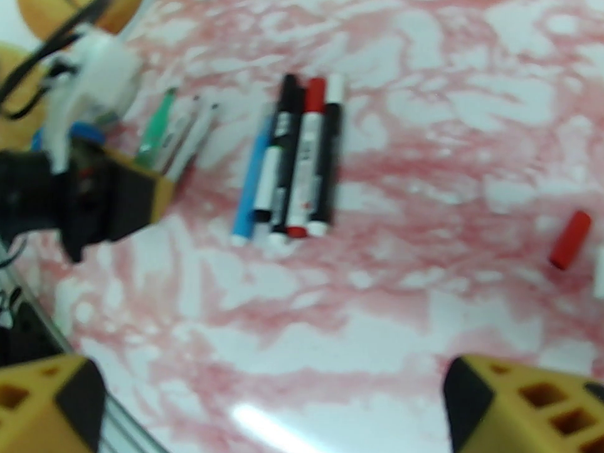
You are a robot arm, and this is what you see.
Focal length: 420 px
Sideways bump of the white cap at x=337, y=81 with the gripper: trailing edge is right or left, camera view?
left
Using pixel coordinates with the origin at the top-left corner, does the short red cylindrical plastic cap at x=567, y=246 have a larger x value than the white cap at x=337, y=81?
yes
